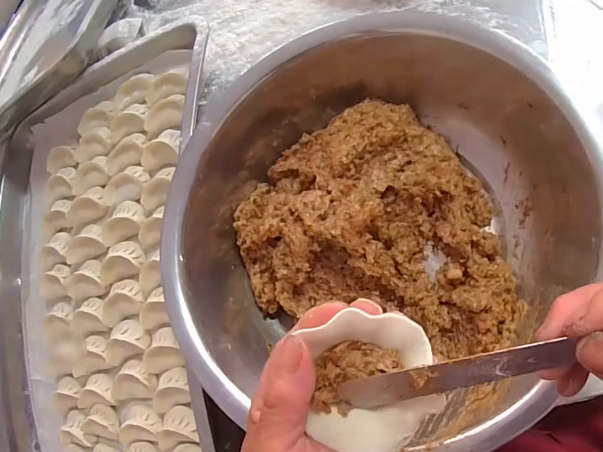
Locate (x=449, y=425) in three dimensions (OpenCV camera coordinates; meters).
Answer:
(0.077, 0.109, 0.207)

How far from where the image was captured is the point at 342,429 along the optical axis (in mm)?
182

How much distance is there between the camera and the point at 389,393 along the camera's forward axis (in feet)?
0.58

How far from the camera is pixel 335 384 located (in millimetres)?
177

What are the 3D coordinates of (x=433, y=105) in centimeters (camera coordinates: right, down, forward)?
(9.5, -9.5, 31.5)

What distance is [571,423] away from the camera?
268 mm

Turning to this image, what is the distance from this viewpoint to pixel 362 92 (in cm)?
32.6

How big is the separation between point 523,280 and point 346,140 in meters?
0.15

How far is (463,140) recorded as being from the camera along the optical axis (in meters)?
0.30

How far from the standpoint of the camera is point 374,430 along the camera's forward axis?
0.18 m

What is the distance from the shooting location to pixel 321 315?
17.3 centimetres

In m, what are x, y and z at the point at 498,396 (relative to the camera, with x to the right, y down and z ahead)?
(0.107, 0.095, 0.207)

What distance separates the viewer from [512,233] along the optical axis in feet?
0.90
